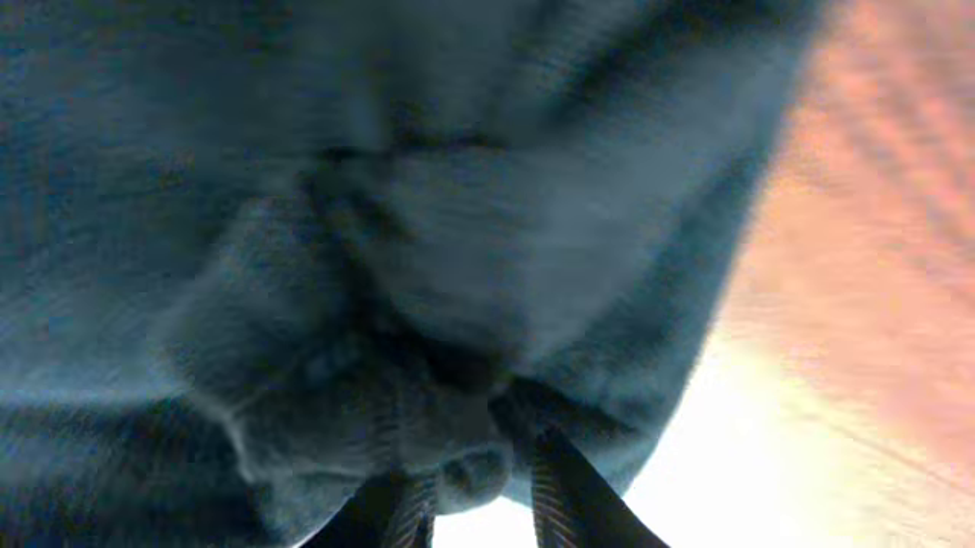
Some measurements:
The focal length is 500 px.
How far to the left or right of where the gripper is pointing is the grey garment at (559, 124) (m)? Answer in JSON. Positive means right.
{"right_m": 0.016}

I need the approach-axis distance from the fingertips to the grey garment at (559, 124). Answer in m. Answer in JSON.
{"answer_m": 0.036}

